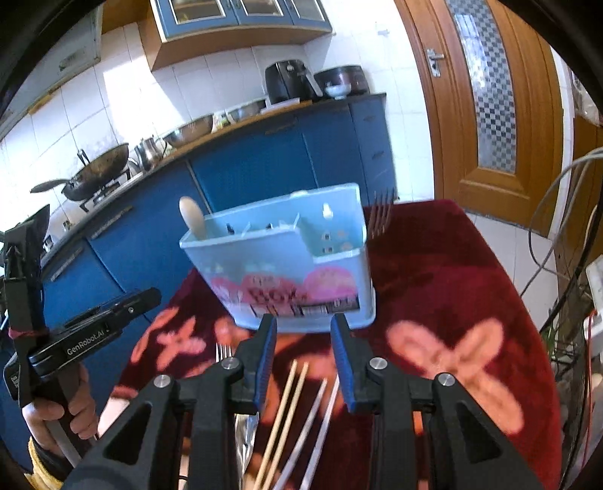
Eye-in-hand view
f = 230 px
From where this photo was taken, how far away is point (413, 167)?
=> Somewhere near 132.8 centimetres.
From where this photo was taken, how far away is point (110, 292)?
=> Somewhere near 51.1 centimetres.
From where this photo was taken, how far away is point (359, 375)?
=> Somewhere near 7.6 centimetres.
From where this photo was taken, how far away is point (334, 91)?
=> Somewhere near 94.8 centimetres.
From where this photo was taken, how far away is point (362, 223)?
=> Somewhere near 20.5 centimetres.
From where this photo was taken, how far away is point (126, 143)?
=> Somewhere near 56.8 centimetres.
